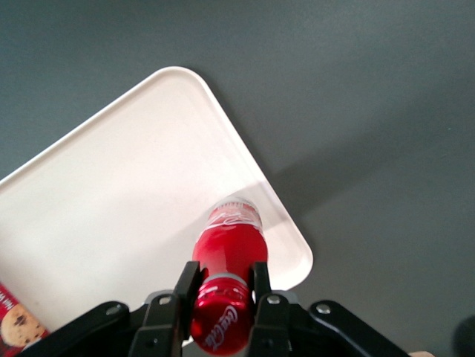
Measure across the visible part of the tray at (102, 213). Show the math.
Real size: about 29.6 cm
Edges: (25, 305), (253, 160)
Apparent size = sqrt((253 - 25)^2 + (305 - 160)^2) = 270 px
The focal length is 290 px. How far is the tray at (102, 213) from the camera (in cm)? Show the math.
Distance = focal length * real size / apparent size = 290 * 29.6 / 270 = 31.8 cm
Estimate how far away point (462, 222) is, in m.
0.312
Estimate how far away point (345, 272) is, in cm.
32.0
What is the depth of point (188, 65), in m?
0.259
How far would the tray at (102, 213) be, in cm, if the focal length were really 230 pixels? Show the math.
Distance = focal length * real size / apparent size = 230 * 29.6 / 270 = 25.2 cm
